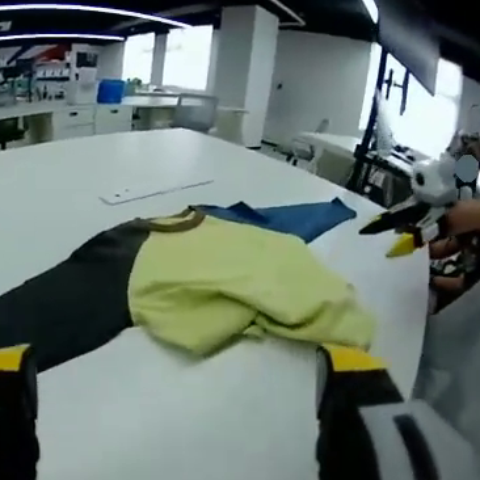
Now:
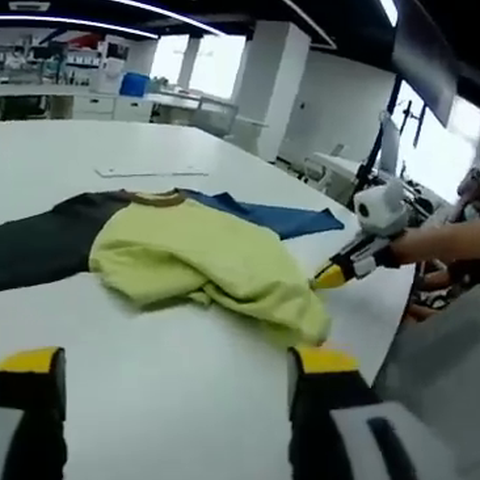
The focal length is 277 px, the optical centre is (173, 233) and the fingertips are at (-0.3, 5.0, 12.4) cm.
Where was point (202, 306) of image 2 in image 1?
[256, 341]
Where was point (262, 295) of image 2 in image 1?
[314, 317]
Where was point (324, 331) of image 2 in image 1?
[372, 337]
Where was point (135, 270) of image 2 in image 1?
[181, 315]
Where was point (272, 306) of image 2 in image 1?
[327, 326]
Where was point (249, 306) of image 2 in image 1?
[304, 331]
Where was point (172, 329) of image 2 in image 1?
[230, 372]
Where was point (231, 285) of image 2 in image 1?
[282, 313]
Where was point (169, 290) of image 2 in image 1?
[223, 331]
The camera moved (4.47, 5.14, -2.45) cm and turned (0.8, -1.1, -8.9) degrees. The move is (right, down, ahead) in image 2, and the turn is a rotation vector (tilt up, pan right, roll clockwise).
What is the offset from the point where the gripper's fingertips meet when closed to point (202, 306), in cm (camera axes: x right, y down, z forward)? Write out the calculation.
In image 1: (256, 341)
Lens distortion: too large to triangulate
Estimated depth ≈ 30.1 cm
Right of the camera ≈ 3.3 cm
Down from the camera ≈ 8.2 cm
Offset = (right, down, depth) − fingertips = (3.3, 8.2, 30.1) − (-0.3, 5.0, 12.4) = (3.6, 3.2, 17.7) cm
Between the fingers? no
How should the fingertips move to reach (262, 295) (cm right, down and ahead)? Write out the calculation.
In image 1: (314, 317)
Lens distortion: too large to triangulate
Estimated depth ≈ 28.0 cm
Right of the camera ≈ 9.6 cm
Down from the camera ≈ 6.6 cm
Offset = (right, down, depth) − fingertips = (9.6, 6.6, 28.0) − (-0.3, 5.0, 12.4) = (9.9, 1.6, 15.6) cm
Between the fingers? no
